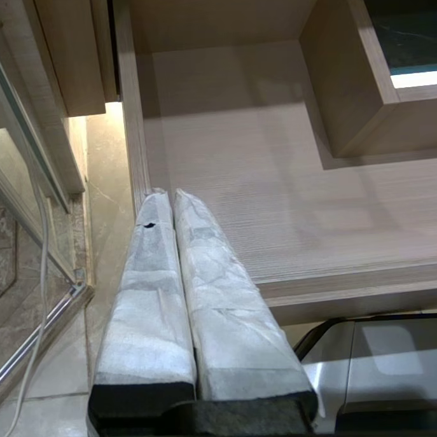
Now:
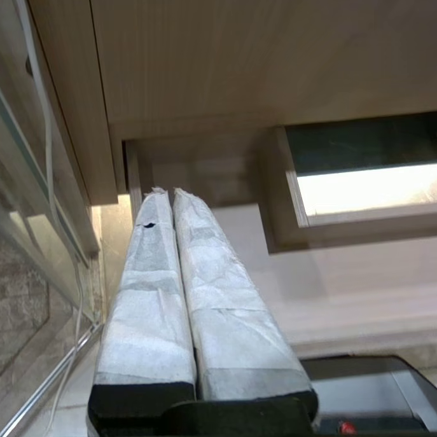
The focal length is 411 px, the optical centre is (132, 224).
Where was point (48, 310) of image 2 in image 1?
[16, 270]
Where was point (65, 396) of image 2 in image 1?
[36, 383]
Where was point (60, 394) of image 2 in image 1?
[28, 380]
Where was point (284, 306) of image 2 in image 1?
[349, 241]
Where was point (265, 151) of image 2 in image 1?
[315, 22]
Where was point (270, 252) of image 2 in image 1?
[325, 166]
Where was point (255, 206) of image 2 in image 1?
[299, 105]
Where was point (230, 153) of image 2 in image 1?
[262, 35]
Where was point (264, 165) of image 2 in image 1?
[312, 44]
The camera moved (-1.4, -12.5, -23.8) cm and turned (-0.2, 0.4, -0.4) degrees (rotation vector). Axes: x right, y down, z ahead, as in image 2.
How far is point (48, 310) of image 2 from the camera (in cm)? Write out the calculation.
Match in image 1: (16, 270)
Lens distortion: small
Corrected for the turn = (16, 270) rotated by (0.2, -0.4, 0.4) degrees = (13, 268)
Parallax in y = 268 - 310 = -42 px
Pixels from centre = 268 - 224 = 44 px
Depth = (focal length · move down - pixels from centre · move ahead) / parallax = (411 · (-12.5) - 44 · (-23.8)) / (-42) = (-5137.5 - (-1047.2)) / (-42) = -4090.3 / (-42) = 97.4 cm
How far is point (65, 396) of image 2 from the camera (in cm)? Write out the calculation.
Match in image 1: (36, 383)
Lens distortion: small
Corrected for the turn = (36, 383) rotated by (0.2, -0.4, 0.4) degrees = (32, 381)
Parallax in x = 32 - 65 = -33 px
Pixels from centre = 32 - 132 = -100 px
Depth = (focal length · move right - pixels from centre · move ahead) / parallax = (411 · (-1.4) - (-100) · (-23.8)) / (-33) = (-575.4 - 2380) / (-33) = -2955.4 / (-33) = 89.6 cm
